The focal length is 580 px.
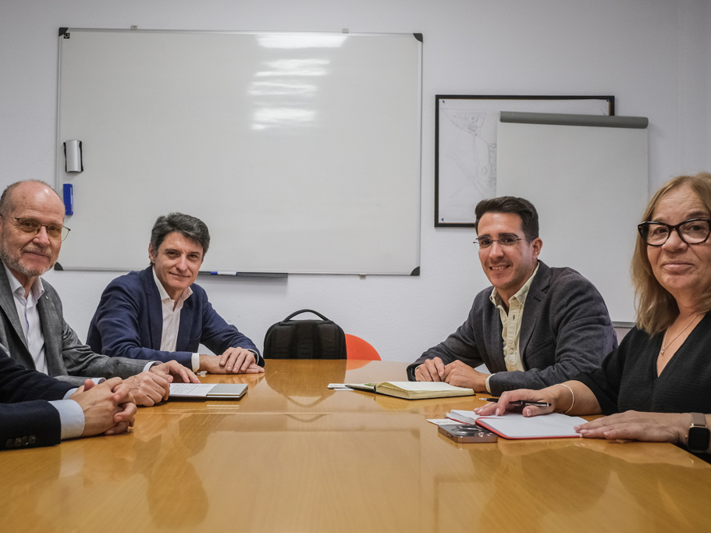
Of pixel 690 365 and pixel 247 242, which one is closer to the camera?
pixel 690 365

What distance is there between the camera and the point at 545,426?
1.34 metres

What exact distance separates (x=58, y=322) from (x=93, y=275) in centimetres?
136

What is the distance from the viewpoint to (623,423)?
4.11ft

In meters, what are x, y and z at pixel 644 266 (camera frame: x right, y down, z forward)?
(0.80, 0.00, 1.67)

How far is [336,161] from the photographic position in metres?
3.62

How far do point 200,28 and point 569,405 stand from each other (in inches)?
124

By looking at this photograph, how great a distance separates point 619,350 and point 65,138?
3.27 m

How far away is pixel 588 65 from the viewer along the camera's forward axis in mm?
3764

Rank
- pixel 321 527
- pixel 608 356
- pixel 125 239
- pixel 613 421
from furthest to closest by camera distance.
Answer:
pixel 125 239 → pixel 608 356 → pixel 613 421 → pixel 321 527

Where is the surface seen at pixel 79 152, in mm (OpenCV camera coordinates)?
(-1685, -695, 3437)

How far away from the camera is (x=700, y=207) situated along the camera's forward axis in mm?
1483

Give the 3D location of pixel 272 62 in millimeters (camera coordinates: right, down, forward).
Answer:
(-519, -1270, 3605)

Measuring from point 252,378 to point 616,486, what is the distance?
1.49 m

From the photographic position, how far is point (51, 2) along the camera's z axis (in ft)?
11.5

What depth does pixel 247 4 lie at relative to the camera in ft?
11.9

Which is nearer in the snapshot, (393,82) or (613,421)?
(613,421)

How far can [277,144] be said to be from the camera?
360 cm

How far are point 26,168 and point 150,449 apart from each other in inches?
119

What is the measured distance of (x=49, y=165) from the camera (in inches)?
136

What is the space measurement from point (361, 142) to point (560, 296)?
182 cm

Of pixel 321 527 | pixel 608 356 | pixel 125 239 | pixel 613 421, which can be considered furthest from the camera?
pixel 125 239
